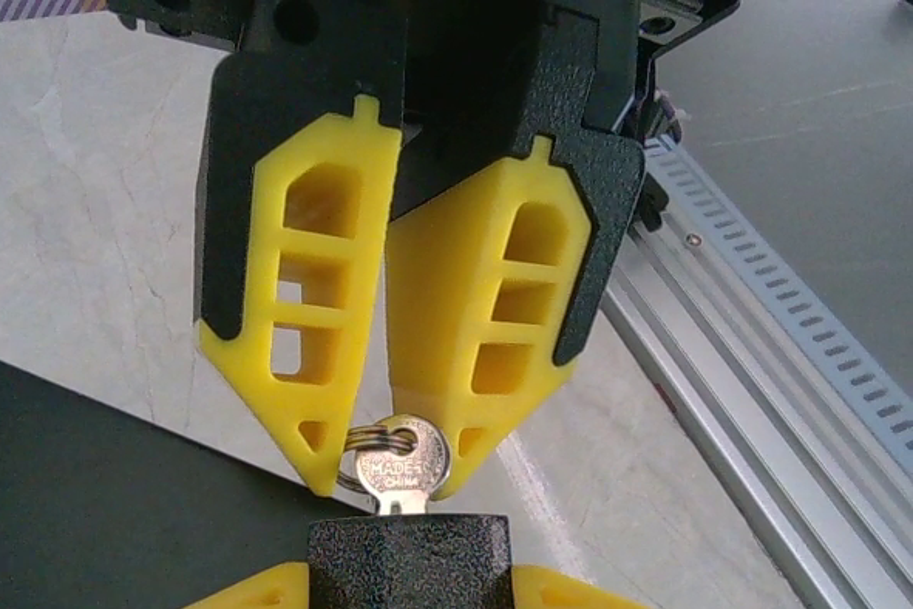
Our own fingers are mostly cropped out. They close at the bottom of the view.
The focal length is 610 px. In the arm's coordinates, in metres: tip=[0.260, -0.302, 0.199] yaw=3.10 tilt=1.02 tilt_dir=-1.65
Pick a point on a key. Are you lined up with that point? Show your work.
Key: pixel (403, 479)
Where the gripper would land, going straight down: (415, 602)
Offset right in the picture ≈ -0.002 m
Offset up in the picture ≈ 0.020 m
Picture right, in the arm's axes = (cos(yaw), sin(yaw)) = (cos(3.10), sin(3.10)) = (-0.999, 0.042)
Picture up, in the arm's axes = (-sin(yaw), cos(yaw)) = (-0.042, -0.999)
Move = offset right · picture right + offset up · picture up = -0.002 · (-0.999, 0.042) + 0.020 · (-0.042, -0.999) = (0.001, -0.020) m
Goal = tip + move = (0.260, -0.302) + (0.001, -0.020) = (0.261, -0.322) m
Distance to move = √(0.001² + (-0.020)²) = 0.02002 m
Lined up (within 0.02 m)? 0.02002 ≥ 0.02, so no
